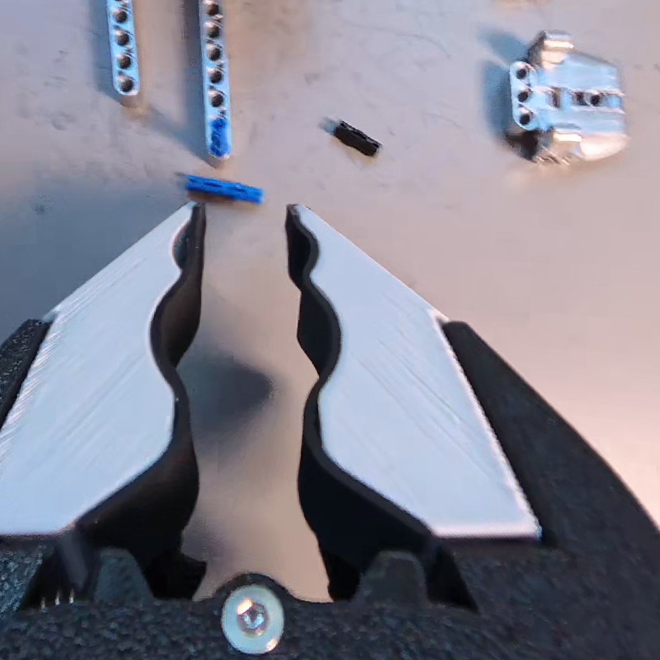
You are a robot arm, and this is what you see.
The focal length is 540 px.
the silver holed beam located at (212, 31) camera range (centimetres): 17
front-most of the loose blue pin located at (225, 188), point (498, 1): loose blue pin located at (225, 188)
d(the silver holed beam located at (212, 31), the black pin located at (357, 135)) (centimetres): 6
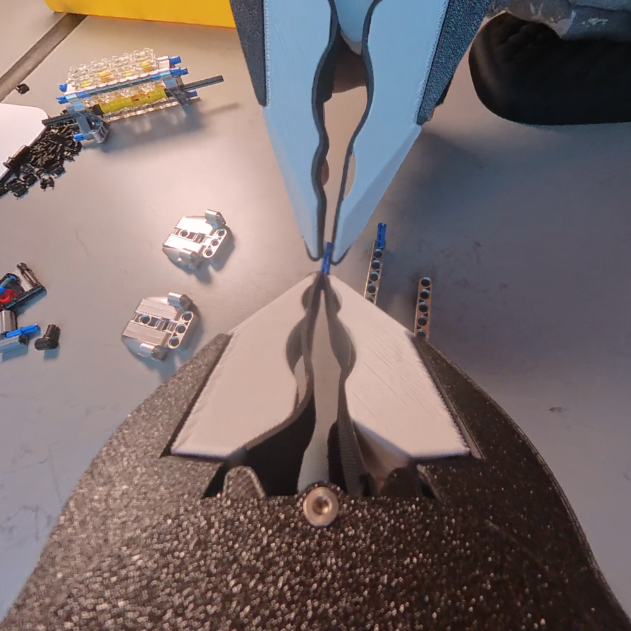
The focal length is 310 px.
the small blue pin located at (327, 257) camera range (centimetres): 15
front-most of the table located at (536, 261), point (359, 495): point (359, 495)
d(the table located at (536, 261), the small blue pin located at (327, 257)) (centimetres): 13
